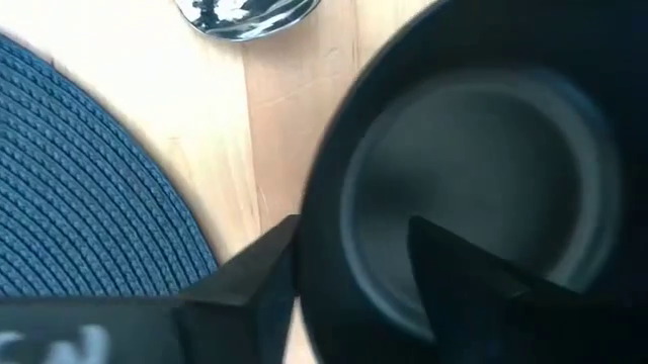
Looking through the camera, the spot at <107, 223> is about 5.6 in away.
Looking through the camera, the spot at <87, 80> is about 5.5 in away.
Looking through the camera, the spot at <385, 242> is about 5.8 in away.
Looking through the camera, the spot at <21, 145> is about 5.4 in away.
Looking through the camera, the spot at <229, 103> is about 5.9 in away.
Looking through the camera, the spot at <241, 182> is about 6.0 in away.
